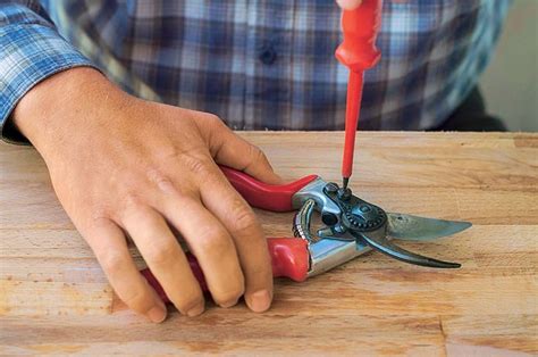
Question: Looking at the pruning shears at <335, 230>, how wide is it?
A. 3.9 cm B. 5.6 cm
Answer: B.

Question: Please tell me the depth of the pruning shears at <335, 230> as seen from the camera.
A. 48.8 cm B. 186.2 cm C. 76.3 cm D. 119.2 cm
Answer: C.

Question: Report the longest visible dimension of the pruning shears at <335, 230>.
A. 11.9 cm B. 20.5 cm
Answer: B.

